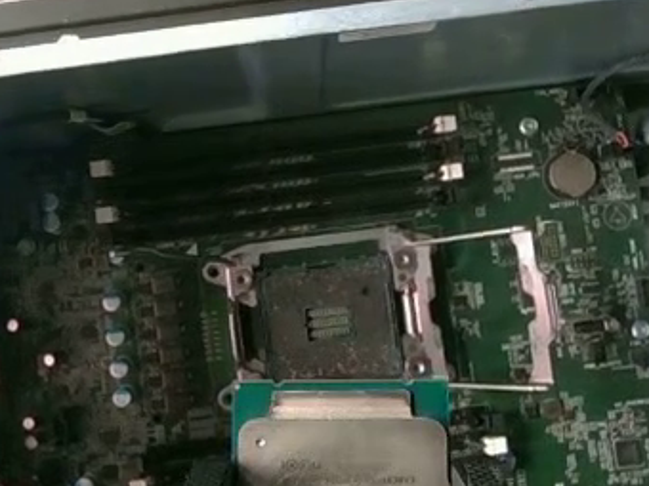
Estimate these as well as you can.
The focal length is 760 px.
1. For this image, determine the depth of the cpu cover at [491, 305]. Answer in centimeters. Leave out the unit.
33.5
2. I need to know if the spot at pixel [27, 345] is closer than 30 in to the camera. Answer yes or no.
yes
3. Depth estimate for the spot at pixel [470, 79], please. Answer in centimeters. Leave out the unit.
31.0
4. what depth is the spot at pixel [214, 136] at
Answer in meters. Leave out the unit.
0.334
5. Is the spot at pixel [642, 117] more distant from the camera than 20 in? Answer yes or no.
no
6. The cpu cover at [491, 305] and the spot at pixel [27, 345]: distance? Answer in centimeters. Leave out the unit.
20.4
